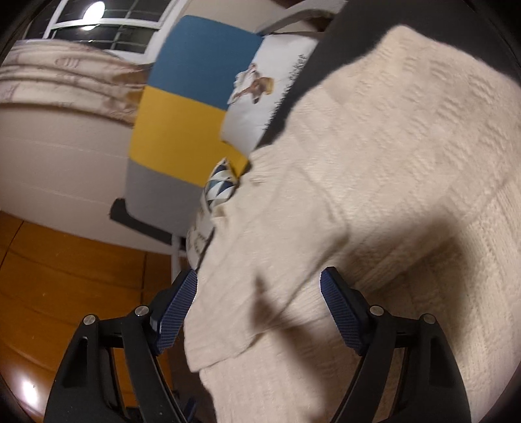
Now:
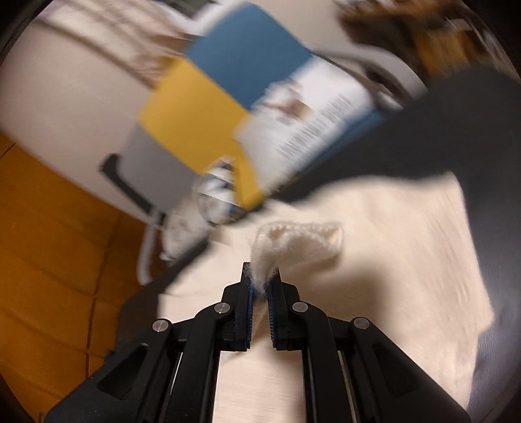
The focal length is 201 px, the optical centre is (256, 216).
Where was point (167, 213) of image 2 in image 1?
[187, 235]
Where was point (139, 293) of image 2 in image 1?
hidden
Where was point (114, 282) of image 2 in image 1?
hidden
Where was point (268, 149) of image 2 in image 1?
[253, 131]
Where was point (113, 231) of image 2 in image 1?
[143, 272]
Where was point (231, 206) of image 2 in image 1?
hidden
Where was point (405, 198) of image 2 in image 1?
[368, 68]
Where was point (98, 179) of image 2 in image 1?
[114, 227]
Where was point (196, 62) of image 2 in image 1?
[161, 85]
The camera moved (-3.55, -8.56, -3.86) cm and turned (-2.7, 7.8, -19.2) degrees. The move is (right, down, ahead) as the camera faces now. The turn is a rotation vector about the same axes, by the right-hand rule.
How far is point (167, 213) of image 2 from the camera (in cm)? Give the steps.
Same point in image 1: (187, 235)
Lens distortion: too large to triangulate
Depth by eye ≈ 112.5 cm
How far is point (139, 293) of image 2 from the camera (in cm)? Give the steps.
Same point in image 1: hidden, so can't triangulate
Depth by eye ≈ 71.6 cm
